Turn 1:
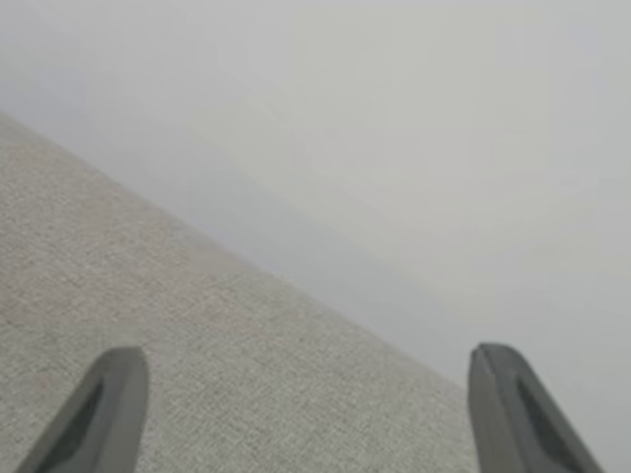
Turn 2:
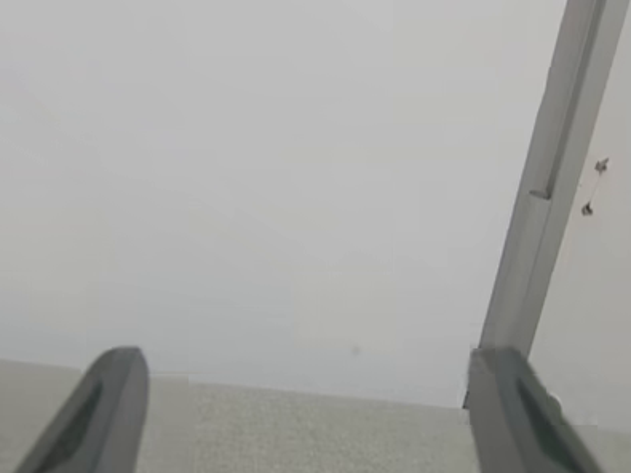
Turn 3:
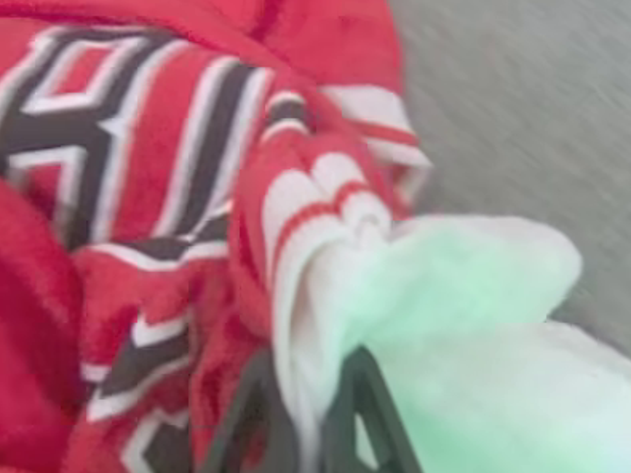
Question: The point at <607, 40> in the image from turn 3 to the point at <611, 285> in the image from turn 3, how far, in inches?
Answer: around 2.3 in

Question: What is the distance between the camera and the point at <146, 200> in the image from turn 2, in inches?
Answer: around 22.8 in

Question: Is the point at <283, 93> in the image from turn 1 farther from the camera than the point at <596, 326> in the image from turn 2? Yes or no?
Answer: no

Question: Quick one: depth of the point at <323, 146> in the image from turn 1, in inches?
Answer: around 18.3 in

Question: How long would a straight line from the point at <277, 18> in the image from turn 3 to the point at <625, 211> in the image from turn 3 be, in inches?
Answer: around 3.4 in

